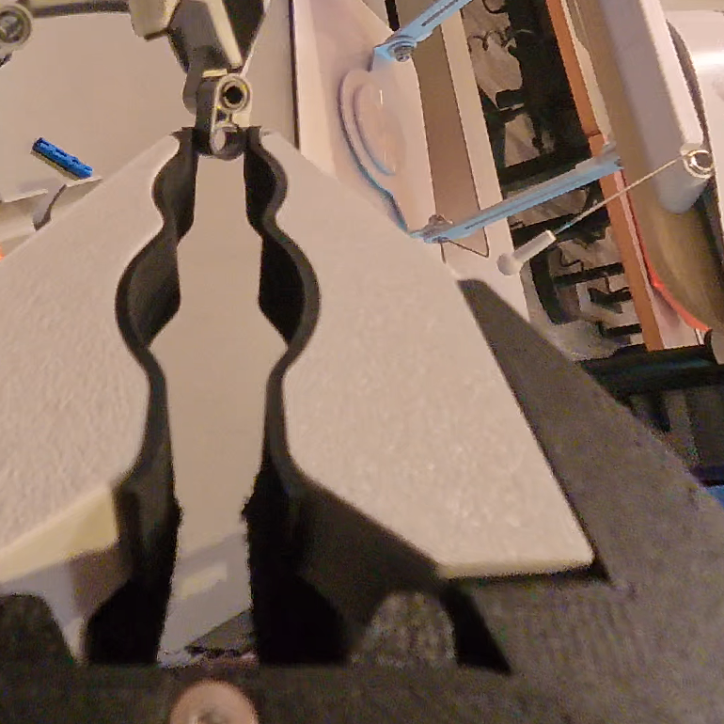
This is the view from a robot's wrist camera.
Question: Which is farther away in this picture, the blue pin at (61,158) or the spot at pixel (714,596)?
Answer: The blue pin at (61,158).

Question: Say the depth of the spot at pixel (33,393). I need it in inches.
Answer: Approximately 3.0 inches.

Question: The spot at pixel (402,259) — depth in inches?
Answer: Approximately 4.0 inches.

Question: Give me the direct distance from the blue pin at (61,158) to the spot at pixel (516,667). I need it in inches.
Answer: Approximately 9.5 inches.

Question: What's the distance to the spot at pixel (257,652) from the camera position in inches?
Answer: Approximately 10.9 inches.

Question: Say which is nearer to the lens: the spot at pixel (385,476) or the spot at pixel (683,61).
Answer: The spot at pixel (385,476).

Question: I want to know how far the spot at pixel (516,667) is from the camera. I need it in inches.
Answer: Approximately 2.6 inches.

Question: distance from the spot at pixel (683,61) to the spot at pixel (402,259) in inches?
Answer: Approximately 12.6 inches.

